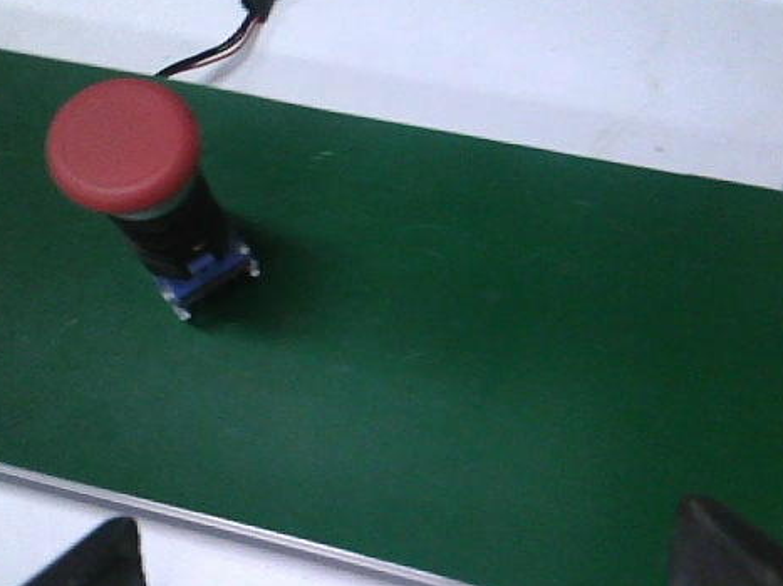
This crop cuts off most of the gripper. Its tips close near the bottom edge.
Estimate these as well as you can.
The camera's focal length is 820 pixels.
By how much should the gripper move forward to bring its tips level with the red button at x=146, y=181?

9.3 centimeters

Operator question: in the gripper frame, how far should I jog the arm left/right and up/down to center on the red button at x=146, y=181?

Left 6.2 centimeters / up 3.9 centimeters

